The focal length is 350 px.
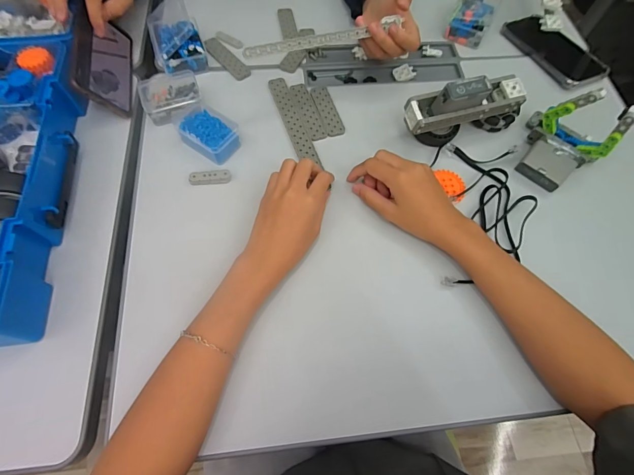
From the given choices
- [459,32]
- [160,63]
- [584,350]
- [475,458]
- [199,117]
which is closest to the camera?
[584,350]

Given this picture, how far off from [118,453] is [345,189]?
1.125 feet

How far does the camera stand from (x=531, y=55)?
552mm

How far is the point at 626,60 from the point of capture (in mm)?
1124

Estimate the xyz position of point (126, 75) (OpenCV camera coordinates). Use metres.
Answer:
(-0.266, -0.227, 0.489)

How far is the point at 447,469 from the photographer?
37.0 centimetres

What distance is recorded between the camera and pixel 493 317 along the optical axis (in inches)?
14.91

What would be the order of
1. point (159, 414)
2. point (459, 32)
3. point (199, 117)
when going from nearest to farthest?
point (159, 414) < point (199, 117) < point (459, 32)

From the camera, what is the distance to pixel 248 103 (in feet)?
1.616

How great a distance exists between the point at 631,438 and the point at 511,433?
28.03 inches

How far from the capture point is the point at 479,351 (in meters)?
0.367

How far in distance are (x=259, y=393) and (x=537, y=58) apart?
2.039 ft

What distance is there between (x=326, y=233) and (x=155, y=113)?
27.5cm

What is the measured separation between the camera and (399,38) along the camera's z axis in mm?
436

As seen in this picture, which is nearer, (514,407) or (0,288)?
(0,288)

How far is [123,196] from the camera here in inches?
16.68

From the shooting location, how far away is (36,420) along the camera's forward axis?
0.659 metres

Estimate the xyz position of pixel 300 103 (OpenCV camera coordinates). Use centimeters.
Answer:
(-2.2, -18.8, 49.1)

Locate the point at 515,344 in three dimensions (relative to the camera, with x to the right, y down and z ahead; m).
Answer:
(0.209, 0.112, 0.368)

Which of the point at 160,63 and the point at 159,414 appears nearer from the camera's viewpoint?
the point at 159,414

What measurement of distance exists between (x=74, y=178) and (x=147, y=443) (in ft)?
1.039

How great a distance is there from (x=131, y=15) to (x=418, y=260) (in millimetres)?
591
